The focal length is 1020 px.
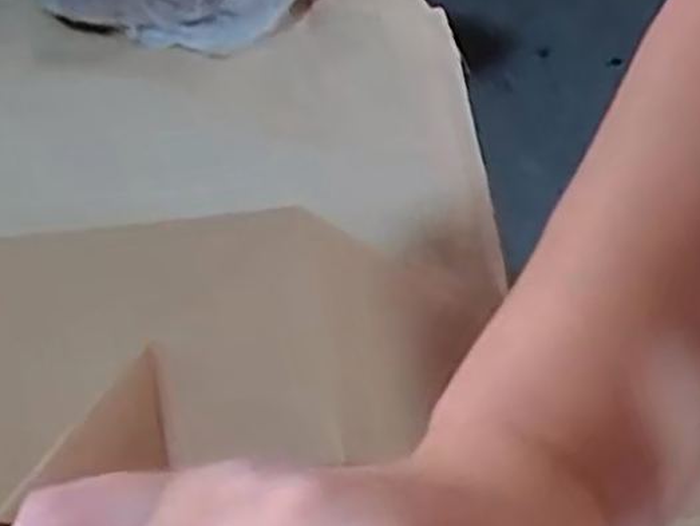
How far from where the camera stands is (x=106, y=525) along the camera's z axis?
0.179 m

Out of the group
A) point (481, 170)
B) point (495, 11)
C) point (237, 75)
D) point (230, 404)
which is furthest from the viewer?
point (495, 11)

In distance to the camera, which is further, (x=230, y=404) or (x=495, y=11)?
(x=495, y=11)

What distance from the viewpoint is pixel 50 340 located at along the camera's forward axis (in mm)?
327

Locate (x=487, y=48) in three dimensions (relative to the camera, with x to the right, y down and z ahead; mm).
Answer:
(201, -312, 1470)

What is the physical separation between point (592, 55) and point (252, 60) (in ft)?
3.914

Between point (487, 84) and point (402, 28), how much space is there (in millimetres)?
1034

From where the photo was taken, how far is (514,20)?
1532 millimetres

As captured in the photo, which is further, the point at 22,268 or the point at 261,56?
the point at 261,56

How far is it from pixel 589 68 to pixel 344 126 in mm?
1194

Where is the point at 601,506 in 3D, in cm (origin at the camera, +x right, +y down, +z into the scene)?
(5.1, 4.9, 20.6)

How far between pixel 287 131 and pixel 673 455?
0.201 metres

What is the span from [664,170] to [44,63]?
0.241 m

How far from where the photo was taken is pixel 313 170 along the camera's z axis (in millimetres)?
363

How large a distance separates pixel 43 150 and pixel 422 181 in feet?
0.453

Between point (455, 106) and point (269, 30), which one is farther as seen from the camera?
point (269, 30)

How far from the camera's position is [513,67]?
144.7 centimetres

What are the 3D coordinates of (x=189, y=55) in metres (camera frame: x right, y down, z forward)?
(-0.065, -0.084, 0.411)

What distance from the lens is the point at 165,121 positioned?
14.75 inches

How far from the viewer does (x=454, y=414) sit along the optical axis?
0.742 feet

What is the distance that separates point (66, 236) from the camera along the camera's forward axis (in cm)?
34.2

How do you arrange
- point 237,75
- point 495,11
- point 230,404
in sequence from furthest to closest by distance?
1. point 495,11
2. point 237,75
3. point 230,404

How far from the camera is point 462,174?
362mm
